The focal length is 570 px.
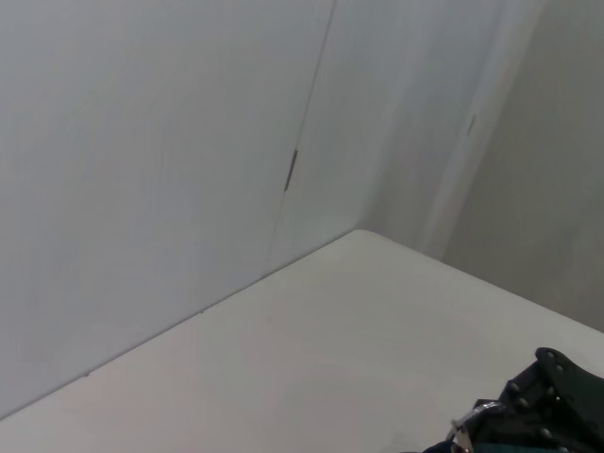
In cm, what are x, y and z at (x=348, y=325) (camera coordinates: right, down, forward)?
(5.2, 9.5, 56.9)

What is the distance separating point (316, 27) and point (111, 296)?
26.6 cm

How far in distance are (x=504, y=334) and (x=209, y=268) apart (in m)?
0.359

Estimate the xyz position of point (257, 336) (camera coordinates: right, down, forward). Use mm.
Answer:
(-34, 95, 507)

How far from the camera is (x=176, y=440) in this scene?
37.4 cm

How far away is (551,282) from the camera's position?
147.8 cm

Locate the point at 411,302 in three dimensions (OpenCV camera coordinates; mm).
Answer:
(132, 84, 657)

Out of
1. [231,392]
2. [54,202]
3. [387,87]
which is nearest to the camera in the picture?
[54,202]

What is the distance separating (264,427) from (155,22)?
0.274 metres

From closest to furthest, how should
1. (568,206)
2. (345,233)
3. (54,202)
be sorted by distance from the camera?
(54,202) → (345,233) → (568,206)

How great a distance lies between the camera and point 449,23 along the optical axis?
757 millimetres

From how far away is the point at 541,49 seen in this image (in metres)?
1.370

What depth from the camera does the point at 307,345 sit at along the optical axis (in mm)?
515

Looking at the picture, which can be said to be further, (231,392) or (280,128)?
(280,128)

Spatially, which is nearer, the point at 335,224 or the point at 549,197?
the point at 335,224

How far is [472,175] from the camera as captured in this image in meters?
1.451

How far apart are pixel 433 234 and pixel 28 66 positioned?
1154 mm

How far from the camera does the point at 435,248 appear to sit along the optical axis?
144.5 cm

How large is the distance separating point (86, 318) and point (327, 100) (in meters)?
0.296

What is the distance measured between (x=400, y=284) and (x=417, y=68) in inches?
10.72

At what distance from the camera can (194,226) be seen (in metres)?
0.443

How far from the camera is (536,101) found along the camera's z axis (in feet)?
4.588

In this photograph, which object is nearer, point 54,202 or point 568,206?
point 54,202
